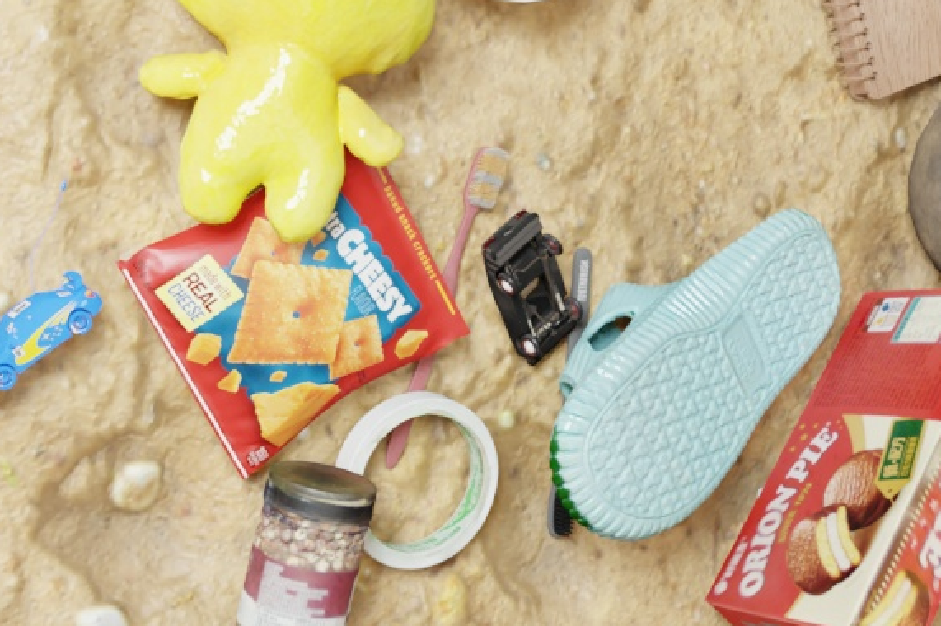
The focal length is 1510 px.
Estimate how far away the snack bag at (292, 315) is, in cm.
76.7
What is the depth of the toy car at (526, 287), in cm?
82.4
